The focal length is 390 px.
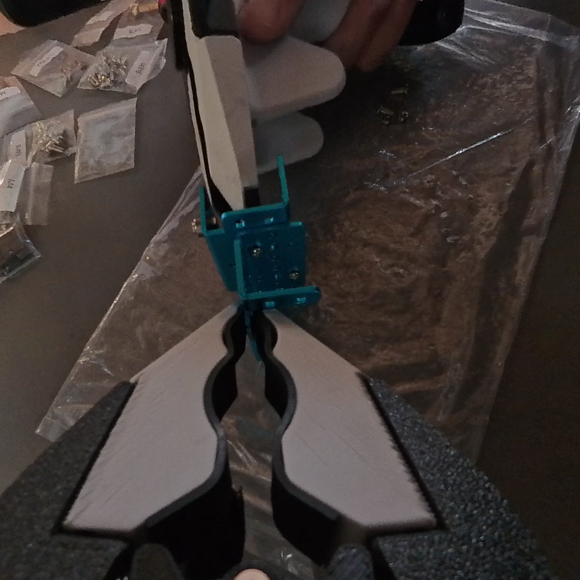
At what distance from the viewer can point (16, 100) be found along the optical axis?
265 mm

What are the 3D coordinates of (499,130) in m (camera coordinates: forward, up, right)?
(0.216, 0.075, 0.101)

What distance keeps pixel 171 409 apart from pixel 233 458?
3.20 inches

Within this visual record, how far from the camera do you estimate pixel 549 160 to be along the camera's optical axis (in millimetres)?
204

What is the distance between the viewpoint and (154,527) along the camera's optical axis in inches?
2.22

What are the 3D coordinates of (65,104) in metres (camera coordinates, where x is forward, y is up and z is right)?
(0.271, 0.123, -0.156)

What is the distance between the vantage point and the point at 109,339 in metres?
0.18

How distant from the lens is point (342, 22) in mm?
197

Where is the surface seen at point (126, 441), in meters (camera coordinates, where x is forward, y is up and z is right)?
(0.072, -0.031, -0.034)

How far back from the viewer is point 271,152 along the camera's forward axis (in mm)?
187

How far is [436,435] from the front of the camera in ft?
0.26

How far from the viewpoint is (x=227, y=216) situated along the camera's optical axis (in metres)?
0.13

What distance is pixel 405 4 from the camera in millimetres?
201
